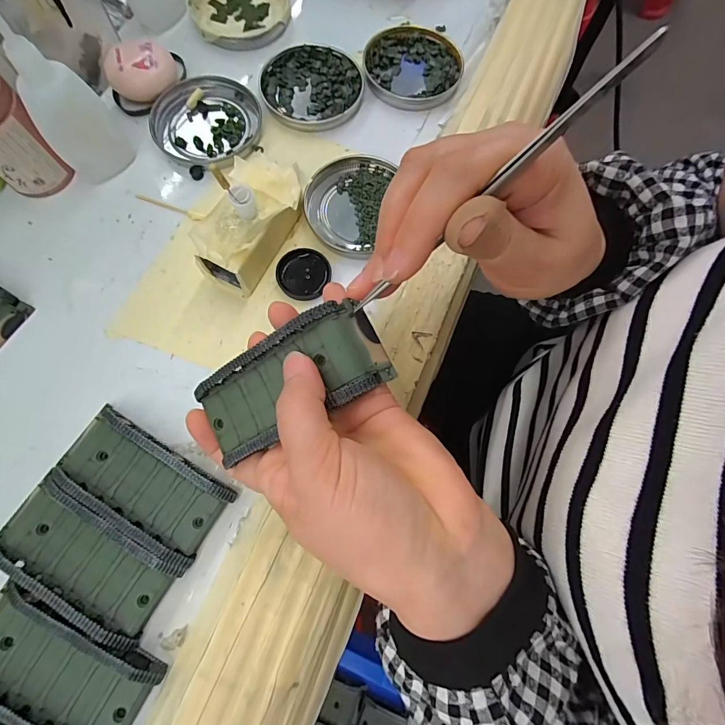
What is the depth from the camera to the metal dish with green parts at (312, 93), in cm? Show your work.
Opposite edges: (259, 87), (364, 87)
Physical size parallel to the image plane ≈ 8.2 cm
Size in pixels = 364 - 259 = 105 px
Focal length ≈ 390 px
Depth = focal length × physical size / size in pixels = 390 × 8.2 / 105 = 30.5 cm
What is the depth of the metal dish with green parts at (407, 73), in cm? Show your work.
Opposite edges: (363, 66), (464, 66)
Physical size parallel to the image plane ≈ 8.2 cm
Size in pixels = 464 - 363 = 101 px
Depth = focal length × physical size / size in pixels = 390 × 8.2 / 101 = 31.7 cm
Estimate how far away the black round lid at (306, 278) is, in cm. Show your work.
Opposite edges: (275, 274), (331, 274)
Physical size parallel to the image plane ≈ 3.8 cm
Size in pixels = 331 - 275 = 56 px
Depth = focal length × physical size / size in pixels = 390 × 3.8 / 56 = 26.5 cm
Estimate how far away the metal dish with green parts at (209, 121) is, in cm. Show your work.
Opposite edges: (148, 122), (261, 122)
Physical size parallel to the image plane ≈ 8.5 cm
Size in pixels = 261 - 148 = 113 px
Depth = focal length × physical size / size in pixels = 390 × 8.5 / 113 = 29.3 cm
